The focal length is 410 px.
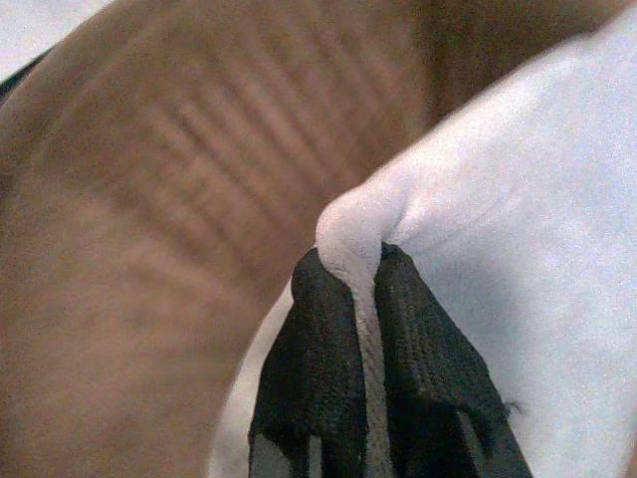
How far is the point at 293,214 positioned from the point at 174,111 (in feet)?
0.611

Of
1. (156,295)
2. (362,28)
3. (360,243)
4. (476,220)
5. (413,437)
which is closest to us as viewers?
(413,437)

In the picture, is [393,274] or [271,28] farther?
[271,28]

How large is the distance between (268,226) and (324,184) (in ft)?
0.318

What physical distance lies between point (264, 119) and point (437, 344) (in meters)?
0.456

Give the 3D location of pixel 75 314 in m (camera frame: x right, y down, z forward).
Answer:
(-0.219, 0.064, 0.362)

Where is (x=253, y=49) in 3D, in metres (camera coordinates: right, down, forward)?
(-0.080, -0.219, 0.466)

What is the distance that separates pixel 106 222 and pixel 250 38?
0.839 ft

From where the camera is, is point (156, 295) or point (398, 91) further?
point (398, 91)

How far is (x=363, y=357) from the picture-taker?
7.3 cm

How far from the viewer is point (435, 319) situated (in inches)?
2.75

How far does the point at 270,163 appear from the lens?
49.7 centimetres

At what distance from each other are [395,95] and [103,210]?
0.376 m

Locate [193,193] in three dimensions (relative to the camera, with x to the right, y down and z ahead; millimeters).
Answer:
(-143, -53, 452)

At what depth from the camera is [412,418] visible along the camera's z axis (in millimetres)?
61

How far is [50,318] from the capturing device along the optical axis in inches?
13.72

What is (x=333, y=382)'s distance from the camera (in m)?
0.060

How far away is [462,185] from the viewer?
0.106 m

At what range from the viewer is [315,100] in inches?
19.82

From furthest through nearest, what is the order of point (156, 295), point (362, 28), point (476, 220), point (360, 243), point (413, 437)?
point (362, 28)
point (156, 295)
point (476, 220)
point (360, 243)
point (413, 437)

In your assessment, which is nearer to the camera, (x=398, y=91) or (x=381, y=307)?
(x=381, y=307)

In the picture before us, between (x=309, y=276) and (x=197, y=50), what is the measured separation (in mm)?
447

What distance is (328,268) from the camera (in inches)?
3.16
